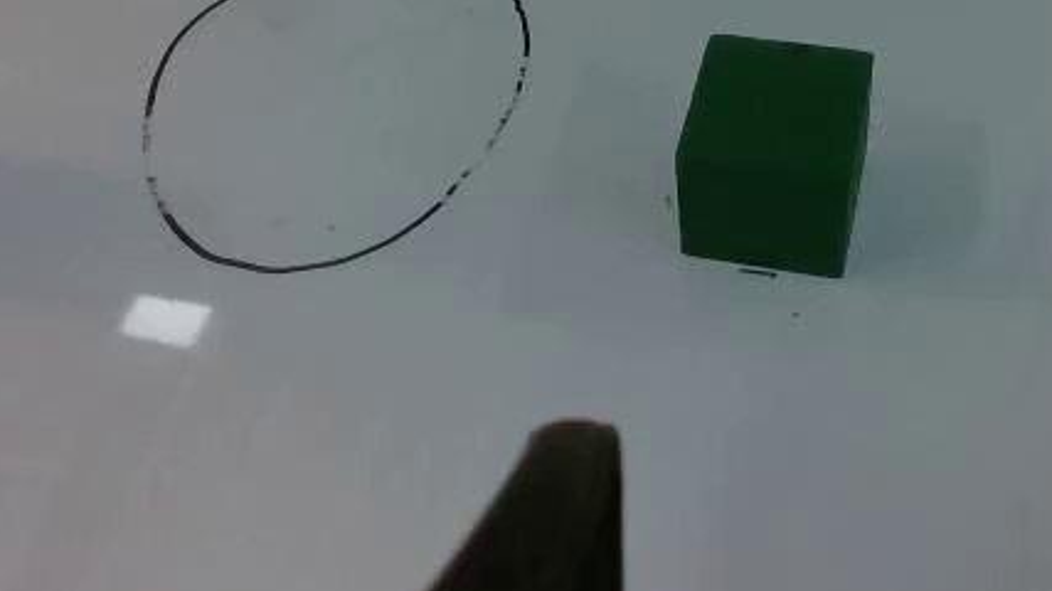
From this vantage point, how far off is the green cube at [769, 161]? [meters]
~0.408 meters
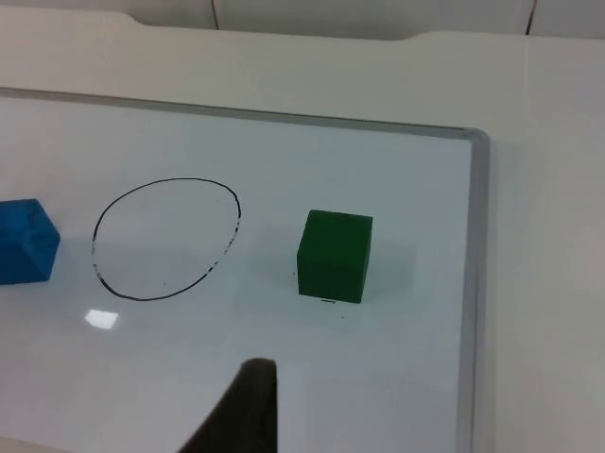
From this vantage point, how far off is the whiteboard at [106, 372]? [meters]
~0.416 meters
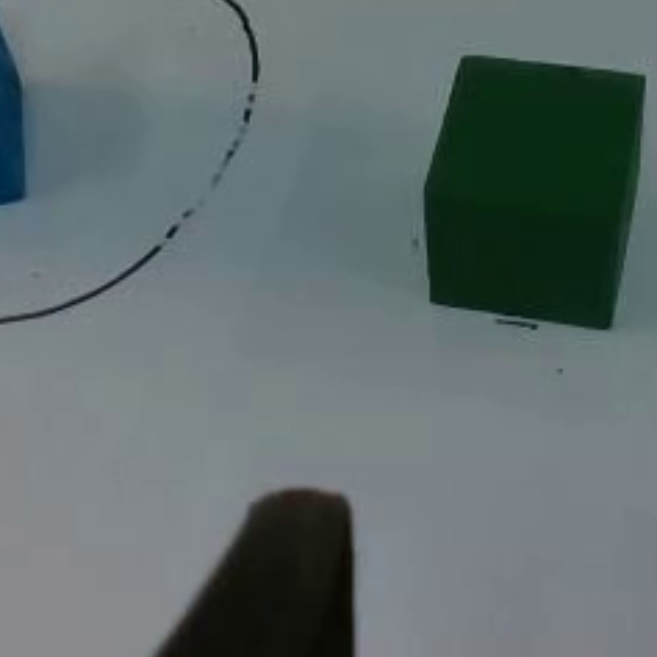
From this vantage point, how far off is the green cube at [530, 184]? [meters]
~0.410 meters
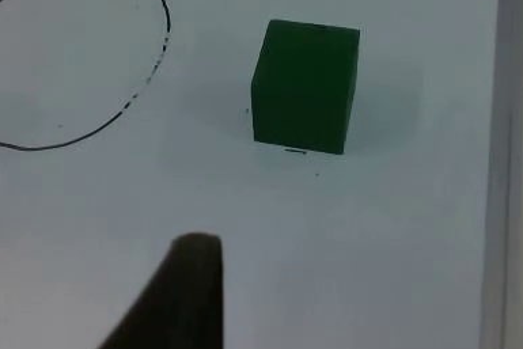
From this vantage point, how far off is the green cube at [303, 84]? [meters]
~0.409 meters
